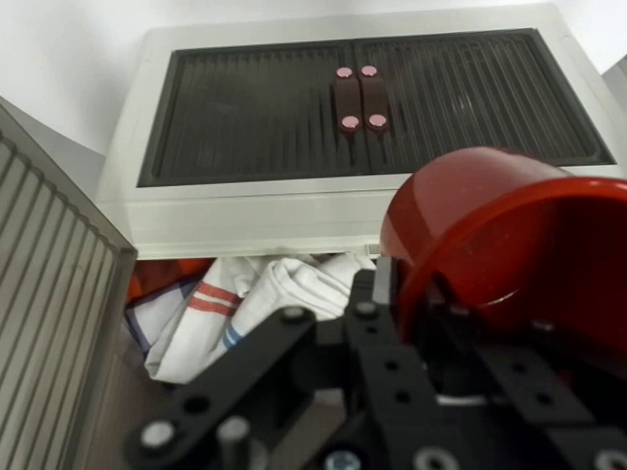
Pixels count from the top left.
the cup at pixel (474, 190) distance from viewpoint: 6 inches
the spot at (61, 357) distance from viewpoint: 11 inches
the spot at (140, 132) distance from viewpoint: 18 inches
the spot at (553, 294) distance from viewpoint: 8 inches
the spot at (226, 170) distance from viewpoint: 16 inches
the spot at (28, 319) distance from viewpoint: 10 inches
